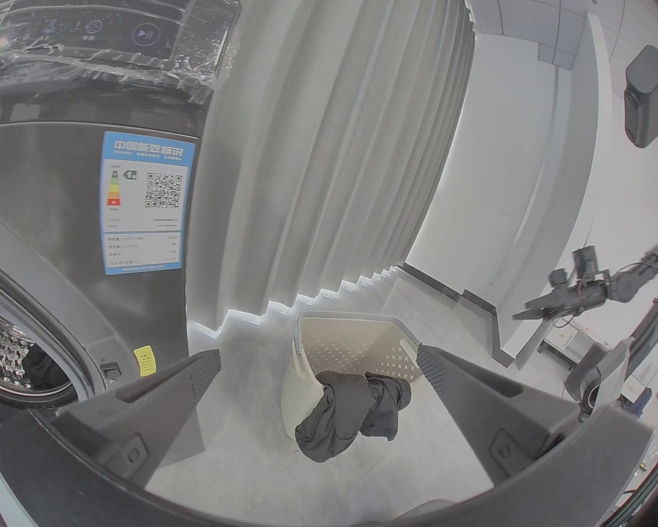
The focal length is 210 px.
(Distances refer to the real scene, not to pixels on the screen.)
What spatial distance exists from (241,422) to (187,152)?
71.9cm

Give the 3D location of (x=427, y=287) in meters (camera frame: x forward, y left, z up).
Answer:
(2.145, -1.058, -0.265)

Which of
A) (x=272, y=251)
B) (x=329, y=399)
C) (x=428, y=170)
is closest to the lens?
(x=329, y=399)

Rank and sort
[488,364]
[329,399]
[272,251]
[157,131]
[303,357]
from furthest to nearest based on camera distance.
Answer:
[488,364] → [272,251] → [303,357] → [329,399] → [157,131]

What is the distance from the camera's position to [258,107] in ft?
1.500

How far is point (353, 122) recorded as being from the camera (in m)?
0.733

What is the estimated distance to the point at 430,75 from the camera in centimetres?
93.9

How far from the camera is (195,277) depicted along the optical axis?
0.675m

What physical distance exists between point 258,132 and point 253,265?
51.4 centimetres

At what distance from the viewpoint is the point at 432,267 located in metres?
2.190

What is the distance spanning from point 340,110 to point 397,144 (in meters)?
0.527

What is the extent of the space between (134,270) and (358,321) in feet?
2.017

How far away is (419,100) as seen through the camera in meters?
0.994

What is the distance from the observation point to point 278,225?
776mm

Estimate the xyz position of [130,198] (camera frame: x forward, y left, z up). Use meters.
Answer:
(0.107, 0.141, 0.044)

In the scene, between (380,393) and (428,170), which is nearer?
(380,393)

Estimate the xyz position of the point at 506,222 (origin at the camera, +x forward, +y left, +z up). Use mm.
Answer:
(1734, -1798, 371)

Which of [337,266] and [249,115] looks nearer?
[249,115]

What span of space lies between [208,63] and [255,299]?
91.4cm

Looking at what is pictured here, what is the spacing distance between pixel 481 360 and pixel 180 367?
1.702 m

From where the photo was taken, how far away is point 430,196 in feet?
6.270

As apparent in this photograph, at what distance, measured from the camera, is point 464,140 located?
1.700m
